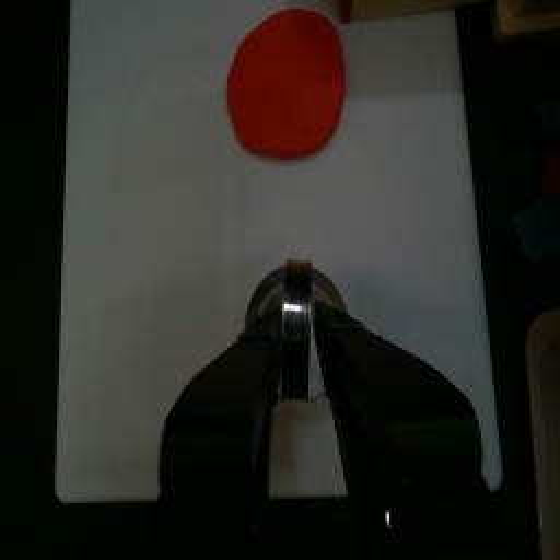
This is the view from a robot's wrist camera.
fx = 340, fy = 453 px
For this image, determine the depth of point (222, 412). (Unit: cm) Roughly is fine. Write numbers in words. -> eight centimetres
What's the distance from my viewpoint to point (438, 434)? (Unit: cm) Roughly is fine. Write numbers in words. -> seven centimetres
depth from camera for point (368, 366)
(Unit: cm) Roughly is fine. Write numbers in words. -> nine centimetres
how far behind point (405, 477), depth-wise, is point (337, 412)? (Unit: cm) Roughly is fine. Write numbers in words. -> five centimetres
